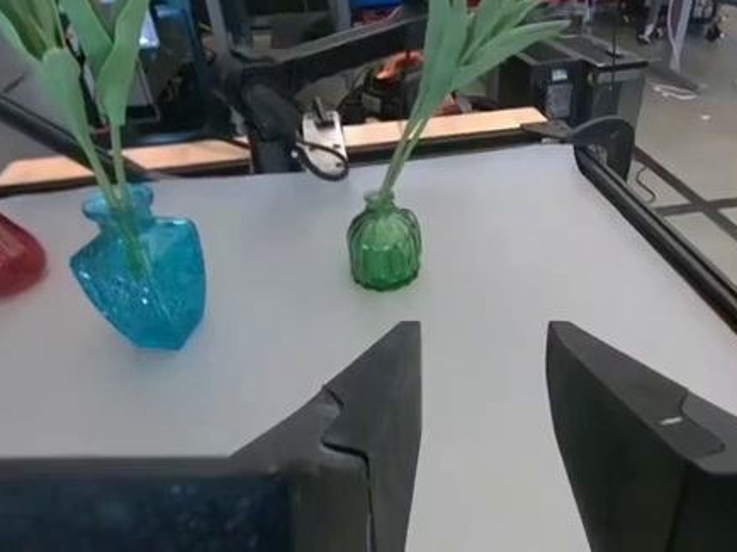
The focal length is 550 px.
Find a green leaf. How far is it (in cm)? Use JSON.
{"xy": [116, 75], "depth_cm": 28.9}
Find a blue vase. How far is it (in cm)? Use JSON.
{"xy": [138, 265], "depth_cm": 37.7}
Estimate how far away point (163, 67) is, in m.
2.478
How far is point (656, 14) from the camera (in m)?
3.804
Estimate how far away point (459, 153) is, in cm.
70.7
